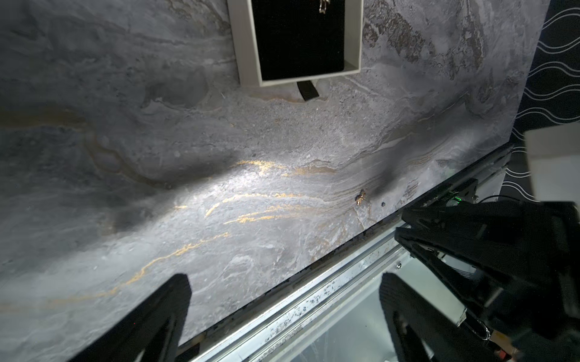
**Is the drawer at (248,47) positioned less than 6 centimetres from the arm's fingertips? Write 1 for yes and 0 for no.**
0

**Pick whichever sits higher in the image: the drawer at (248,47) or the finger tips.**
the drawer at (248,47)

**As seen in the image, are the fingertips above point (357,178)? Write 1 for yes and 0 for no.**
0

